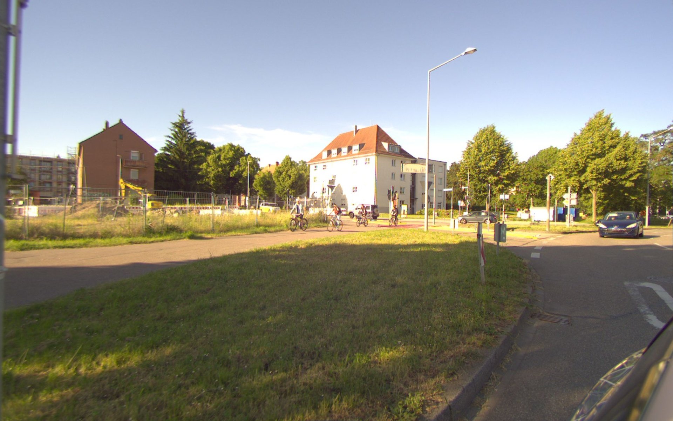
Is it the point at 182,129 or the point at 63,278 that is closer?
the point at 63,278

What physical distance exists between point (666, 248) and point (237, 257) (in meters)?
15.4

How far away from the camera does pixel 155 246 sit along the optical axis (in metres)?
11.5

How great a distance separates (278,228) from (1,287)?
547 inches

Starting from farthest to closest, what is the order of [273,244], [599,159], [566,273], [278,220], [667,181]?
[667,181]
[599,159]
[278,220]
[273,244]
[566,273]

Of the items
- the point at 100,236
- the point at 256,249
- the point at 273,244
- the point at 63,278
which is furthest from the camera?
the point at 100,236

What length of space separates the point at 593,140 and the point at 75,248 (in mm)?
47138

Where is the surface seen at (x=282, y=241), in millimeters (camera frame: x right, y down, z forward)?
(-2058, 1391, 14559)

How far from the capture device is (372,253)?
1023cm

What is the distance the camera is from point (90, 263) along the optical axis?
849 cm

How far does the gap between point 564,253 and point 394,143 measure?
61.6 m

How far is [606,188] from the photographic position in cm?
4100

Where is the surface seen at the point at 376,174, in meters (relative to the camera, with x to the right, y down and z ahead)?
(8.77, -6.03, 68.31)

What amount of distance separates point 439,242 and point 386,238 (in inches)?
103

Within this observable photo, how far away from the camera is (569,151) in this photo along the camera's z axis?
39001 millimetres

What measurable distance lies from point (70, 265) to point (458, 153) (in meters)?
45.0

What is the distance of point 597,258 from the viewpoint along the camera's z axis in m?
10.3

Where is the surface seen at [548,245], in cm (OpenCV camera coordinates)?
(879, 153, 1416)

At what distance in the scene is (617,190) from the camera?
39128 mm

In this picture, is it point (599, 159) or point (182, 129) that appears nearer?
point (599, 159)

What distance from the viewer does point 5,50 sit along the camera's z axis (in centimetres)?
162

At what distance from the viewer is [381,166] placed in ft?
227
